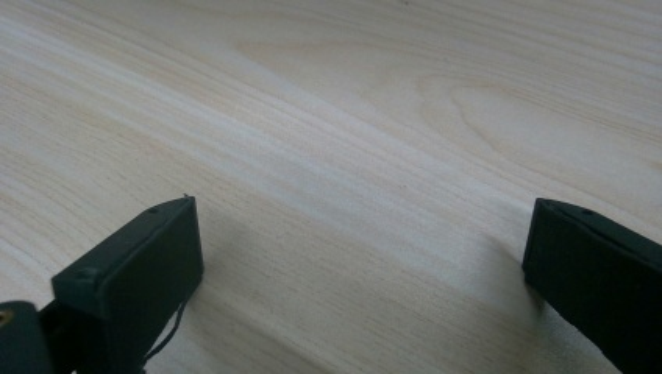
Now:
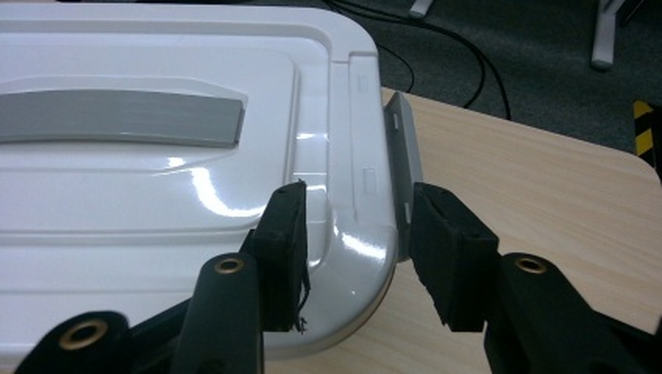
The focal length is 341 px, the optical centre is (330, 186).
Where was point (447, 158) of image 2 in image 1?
out of view
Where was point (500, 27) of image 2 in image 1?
out of view
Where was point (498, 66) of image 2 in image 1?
out of view
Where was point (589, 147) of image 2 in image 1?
out of view
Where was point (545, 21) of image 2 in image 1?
out of view
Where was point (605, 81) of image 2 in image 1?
out of view
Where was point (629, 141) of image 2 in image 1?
out of view
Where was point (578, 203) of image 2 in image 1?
out of view
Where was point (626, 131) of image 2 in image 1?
out of view
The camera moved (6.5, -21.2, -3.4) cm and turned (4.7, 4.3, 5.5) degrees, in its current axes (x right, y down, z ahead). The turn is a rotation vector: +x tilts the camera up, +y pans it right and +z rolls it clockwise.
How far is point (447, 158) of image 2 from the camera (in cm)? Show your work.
In image 1: out of view, so can't triangulate
Depth by eye ~ 29.8 cm
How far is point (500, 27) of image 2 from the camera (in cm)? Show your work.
In image 1: out of view, so can't triangulate
Depth by eye ~ 146.1 cm
